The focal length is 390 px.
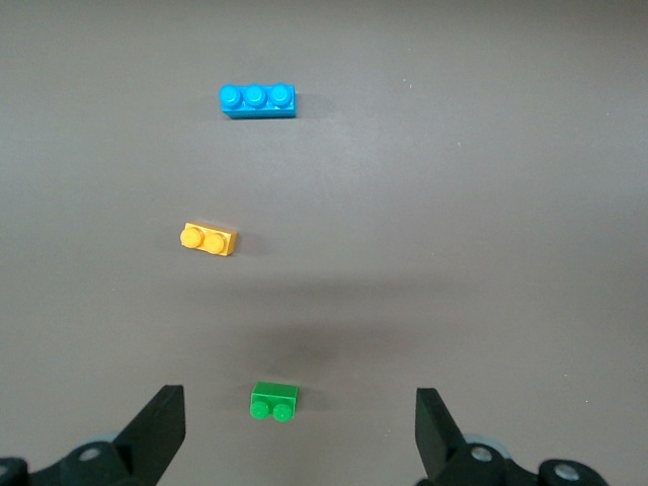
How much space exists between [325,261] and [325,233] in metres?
0.041

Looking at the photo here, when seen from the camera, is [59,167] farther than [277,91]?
Yes

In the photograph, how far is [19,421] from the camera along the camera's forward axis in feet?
1.948

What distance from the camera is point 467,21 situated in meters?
0.527

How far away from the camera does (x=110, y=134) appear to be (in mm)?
544

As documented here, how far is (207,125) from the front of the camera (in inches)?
21.39

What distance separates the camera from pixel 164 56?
1.747 ft

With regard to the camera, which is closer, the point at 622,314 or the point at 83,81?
the point at 83,81

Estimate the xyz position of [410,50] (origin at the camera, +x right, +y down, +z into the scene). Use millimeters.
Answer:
(114, -269, 531)

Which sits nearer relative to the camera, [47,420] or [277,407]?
[277,407]

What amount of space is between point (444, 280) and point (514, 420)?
0.804 feet

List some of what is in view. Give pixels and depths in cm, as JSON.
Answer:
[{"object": "yellow block", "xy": [208, 239], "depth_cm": 51.4}, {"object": "green two-stud brick", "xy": [274, 401], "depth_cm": 54.7}, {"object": "blue three-stud brick", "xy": [258, 99], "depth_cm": 49.0}]

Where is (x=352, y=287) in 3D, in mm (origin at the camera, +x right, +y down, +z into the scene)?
(37, 57, 569)

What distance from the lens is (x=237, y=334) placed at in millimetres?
577

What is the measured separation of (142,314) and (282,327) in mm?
208

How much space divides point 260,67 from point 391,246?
1.007ft

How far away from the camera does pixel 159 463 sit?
12.6 centimetres

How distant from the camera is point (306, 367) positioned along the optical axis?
583mm
